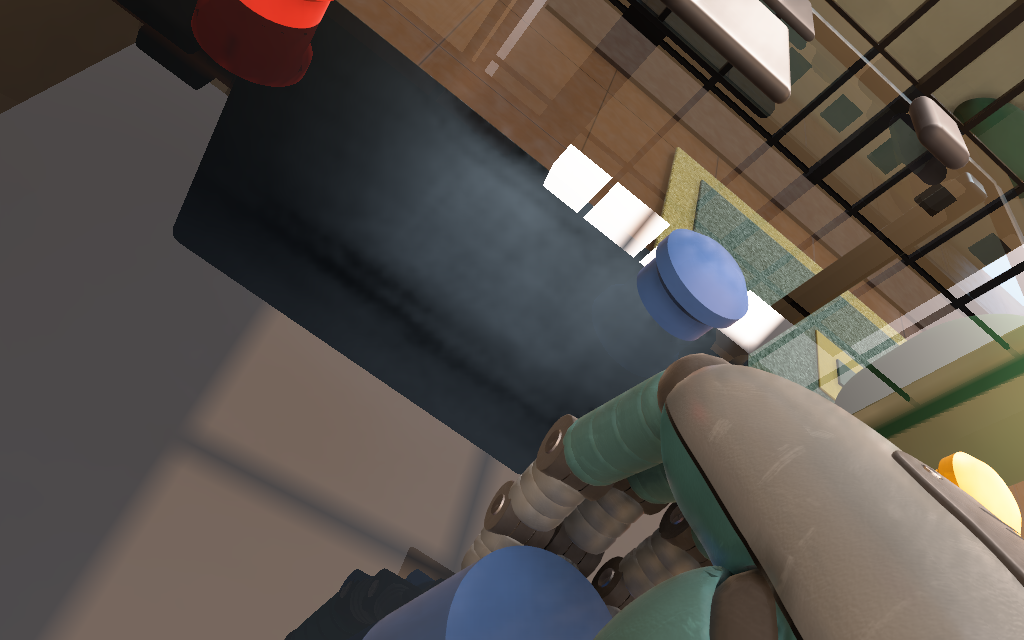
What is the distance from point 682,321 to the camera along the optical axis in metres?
0.340

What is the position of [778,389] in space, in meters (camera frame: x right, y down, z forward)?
(0.044, 0.011, 0.120)

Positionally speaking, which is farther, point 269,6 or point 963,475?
point 963,475

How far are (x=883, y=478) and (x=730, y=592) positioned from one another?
0.025 m

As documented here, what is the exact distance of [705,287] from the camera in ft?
1.075

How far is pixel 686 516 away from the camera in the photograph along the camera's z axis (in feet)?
0.386

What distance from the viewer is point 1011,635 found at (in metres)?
0.071

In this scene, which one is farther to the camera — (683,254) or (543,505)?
(683,254)

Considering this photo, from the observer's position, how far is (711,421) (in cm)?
11.7

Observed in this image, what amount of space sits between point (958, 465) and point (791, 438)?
0.345m

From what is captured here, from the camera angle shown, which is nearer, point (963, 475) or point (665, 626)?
point (665, 626)

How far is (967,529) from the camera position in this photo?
0.087 meters

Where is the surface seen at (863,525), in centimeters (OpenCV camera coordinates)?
(4.2, 2.4, 8.7)

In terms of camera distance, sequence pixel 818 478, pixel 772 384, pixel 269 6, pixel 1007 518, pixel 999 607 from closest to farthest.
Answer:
pixel 999 607, pixel 818 478, pixel 772 384, pixel 269 6, pixel 1007 518

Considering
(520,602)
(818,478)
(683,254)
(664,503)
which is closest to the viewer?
(818,478)

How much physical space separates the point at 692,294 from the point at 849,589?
25.3cm

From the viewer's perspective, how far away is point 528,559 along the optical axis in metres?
0.171

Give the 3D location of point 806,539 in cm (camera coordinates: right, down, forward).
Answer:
(3.6, 2.7, 8.9)

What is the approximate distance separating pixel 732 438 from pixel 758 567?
0.075 feet

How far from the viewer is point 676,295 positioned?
331mm

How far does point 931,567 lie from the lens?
79mm

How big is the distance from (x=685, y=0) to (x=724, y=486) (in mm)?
596

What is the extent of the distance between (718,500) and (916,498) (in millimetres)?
25
